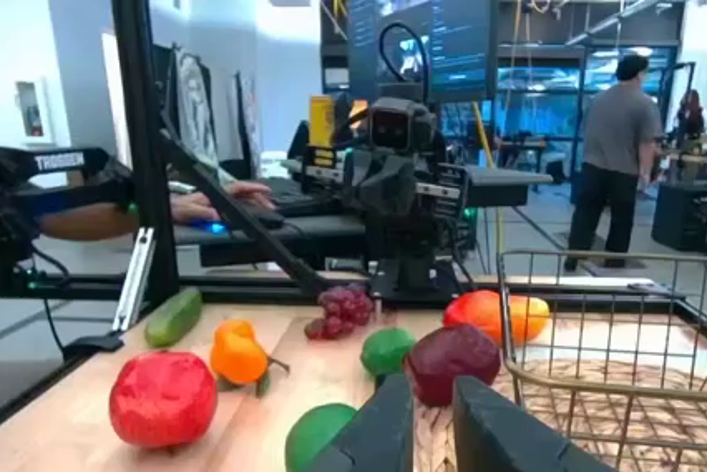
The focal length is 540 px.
The gripper lines up with the produce near (165, 396) by moving to the left.
The correct sideways move for the gripper to line up with the green fruit near (316, 429) is to the left.
